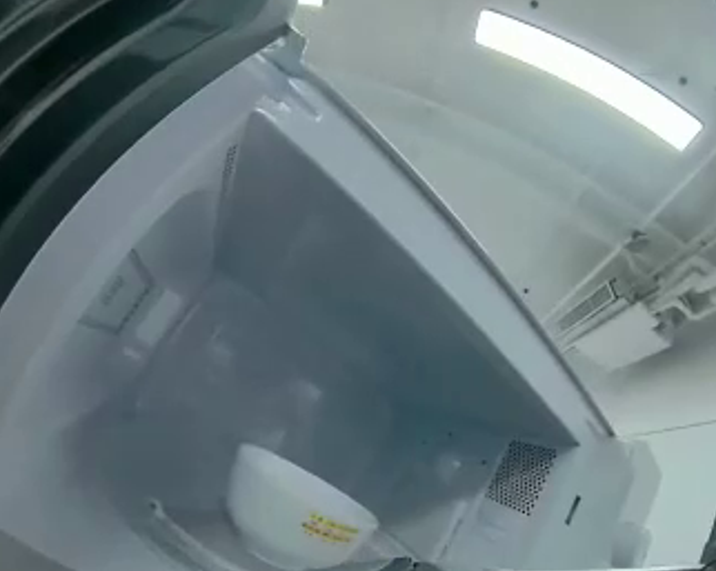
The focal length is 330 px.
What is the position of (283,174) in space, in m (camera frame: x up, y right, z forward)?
(0.049, -0.032, 0.152)

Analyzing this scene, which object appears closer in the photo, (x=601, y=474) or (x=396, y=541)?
(x=601, y=474)

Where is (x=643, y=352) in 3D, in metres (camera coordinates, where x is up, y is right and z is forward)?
(-0.431, 2.511, 2.317)

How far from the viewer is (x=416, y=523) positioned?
24.8 centimetres

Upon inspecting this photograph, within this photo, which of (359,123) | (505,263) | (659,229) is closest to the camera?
(359,123)

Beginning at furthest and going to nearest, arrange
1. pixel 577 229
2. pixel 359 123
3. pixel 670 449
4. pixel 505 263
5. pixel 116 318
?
pixel 505 263, pixel 577 229, pixel 670 449, pixel 116 318, pixel 359 123

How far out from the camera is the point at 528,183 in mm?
2716

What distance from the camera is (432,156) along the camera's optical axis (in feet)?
10.388

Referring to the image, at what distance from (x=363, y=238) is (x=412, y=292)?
3.7 cm

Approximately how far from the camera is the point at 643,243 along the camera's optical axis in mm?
1858

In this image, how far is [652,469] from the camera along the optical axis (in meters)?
0.183

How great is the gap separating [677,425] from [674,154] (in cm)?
194.7

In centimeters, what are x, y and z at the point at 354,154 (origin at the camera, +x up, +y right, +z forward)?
(5.6, -0.2, 14.8)

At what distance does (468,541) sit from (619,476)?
0.134m

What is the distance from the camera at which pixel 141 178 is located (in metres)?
0.112

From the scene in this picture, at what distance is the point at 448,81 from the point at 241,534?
306.7 cm

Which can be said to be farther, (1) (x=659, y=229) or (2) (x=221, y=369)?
(1) (x=659, y=229)

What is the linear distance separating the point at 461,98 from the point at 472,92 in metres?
0.117

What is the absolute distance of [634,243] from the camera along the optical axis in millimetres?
1911

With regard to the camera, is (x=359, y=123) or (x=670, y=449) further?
(x=670, y=449)

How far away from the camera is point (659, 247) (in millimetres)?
2181

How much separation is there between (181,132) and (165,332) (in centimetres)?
26.1

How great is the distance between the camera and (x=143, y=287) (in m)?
0.258
